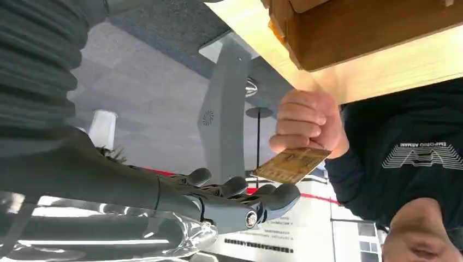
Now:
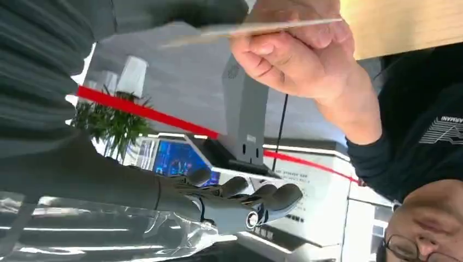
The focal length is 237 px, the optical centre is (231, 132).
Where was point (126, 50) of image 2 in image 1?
[94, 105]
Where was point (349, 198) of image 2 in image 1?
[332, 219]
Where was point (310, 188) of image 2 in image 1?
[294, 216]
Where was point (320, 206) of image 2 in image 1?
[307, 233]
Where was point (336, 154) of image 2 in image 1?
[313, 177]
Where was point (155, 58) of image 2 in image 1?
[125, 109]
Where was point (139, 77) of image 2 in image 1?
[109, 128]
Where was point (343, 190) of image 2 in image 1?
[325, 213]
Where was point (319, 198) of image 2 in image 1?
[305, 225]
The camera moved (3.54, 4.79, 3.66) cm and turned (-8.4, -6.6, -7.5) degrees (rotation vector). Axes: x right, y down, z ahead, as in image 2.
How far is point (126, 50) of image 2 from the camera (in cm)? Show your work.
In image 1: (94, 105)
Lens distortion: small
Without the rotation = (94, 105) rotated by (8.4, 6.6, 7.5) degrees = (131, 56)
Shift in y = 56 − 50 = 6 px, too small to triangulate
Depth ≈ 243.7 cm
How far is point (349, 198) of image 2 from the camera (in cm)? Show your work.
In image 1: (332, 219)
Lens distortion: small
Without the rotation = (332, 219) rotated by (8.4, 6.6, 7.5) degrees = (350, 199)
Shift in x = 350 − 349 = 1 px, too small to triangulate
Depth ≈ 509.1 cm
